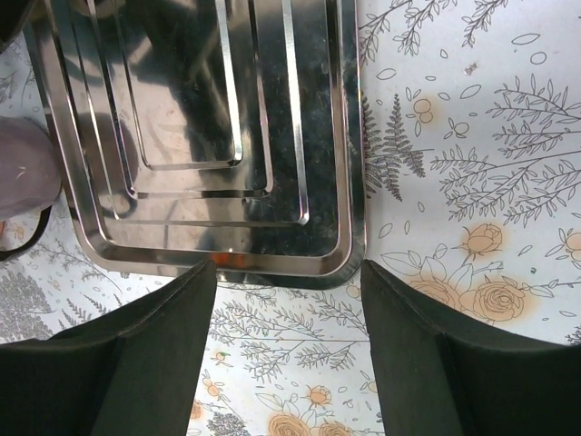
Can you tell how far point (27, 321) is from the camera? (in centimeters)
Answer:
Roughly 40.8 cm.
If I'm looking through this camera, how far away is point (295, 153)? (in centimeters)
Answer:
That's 23.0 cm.
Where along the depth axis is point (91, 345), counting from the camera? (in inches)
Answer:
I'd estimate 2.5 in.
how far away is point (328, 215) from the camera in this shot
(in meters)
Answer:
Roughly 0.234 m from the viewpoint.
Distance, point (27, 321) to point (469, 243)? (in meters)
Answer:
Best guess: 0.468 m.
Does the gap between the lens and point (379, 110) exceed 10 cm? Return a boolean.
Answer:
True
